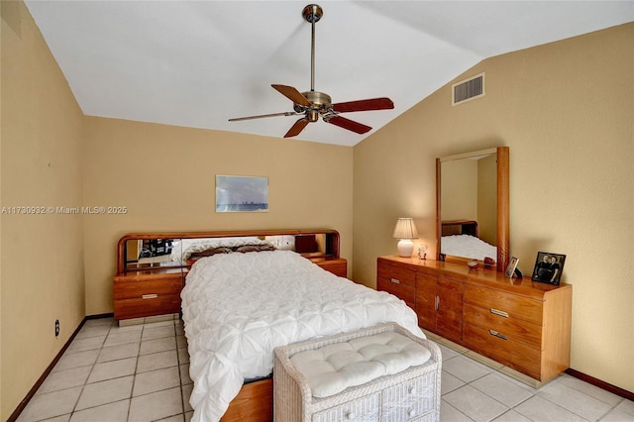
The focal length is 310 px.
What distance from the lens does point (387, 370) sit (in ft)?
5.59

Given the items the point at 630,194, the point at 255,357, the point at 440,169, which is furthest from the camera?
the point at 440,169

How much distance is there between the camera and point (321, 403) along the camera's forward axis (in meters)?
1.51

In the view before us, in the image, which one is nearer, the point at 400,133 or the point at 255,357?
the point at 255,357

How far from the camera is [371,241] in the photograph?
489 cm

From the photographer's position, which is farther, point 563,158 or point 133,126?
point 133,126

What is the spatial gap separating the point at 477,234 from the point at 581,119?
52.5 inches

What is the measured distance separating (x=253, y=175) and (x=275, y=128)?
2.52 ft

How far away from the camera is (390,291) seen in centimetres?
386

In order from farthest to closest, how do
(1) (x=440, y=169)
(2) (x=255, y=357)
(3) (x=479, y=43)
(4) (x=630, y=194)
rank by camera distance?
(1) (x=440, y=169), (3) (x=479, y=43), (4) (x=630, y=194), (2) (x=255, y=357)

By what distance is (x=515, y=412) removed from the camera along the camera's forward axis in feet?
7.04

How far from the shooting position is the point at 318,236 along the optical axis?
4918mm

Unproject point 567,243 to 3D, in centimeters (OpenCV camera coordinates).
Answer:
(214, 28, 263)

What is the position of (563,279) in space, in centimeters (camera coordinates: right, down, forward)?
(212, 59, 266)

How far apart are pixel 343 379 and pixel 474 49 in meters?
3.12

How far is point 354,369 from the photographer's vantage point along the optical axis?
1.64 metres

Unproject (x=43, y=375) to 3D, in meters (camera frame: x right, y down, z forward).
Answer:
(-2.18, 1.32, 2.46)

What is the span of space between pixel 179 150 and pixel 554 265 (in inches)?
171

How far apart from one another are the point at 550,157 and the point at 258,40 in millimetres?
2759

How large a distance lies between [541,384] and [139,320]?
4.09m

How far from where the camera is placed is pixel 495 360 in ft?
8.82

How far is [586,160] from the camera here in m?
2.51

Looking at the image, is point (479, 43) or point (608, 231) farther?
point (479, 43)
